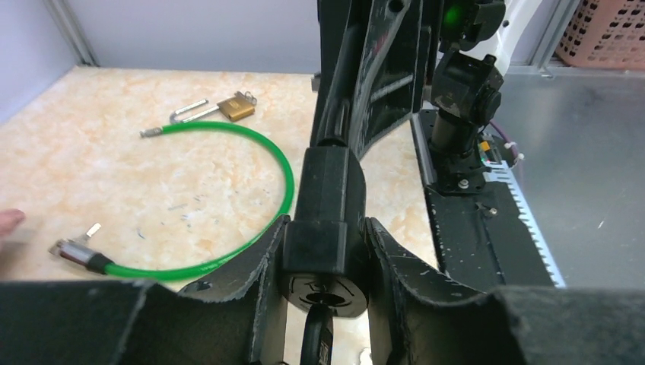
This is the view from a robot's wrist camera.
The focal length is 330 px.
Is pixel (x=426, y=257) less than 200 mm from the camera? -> No.
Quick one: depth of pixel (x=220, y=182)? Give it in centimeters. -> 46.7 cm.
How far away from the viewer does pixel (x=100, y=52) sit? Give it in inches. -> 29.8 in.
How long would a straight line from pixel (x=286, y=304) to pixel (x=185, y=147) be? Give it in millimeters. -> 464 mm.
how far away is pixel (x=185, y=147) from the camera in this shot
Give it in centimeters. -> 52.1 cm.
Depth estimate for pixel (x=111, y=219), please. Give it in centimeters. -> 42.1 cm.
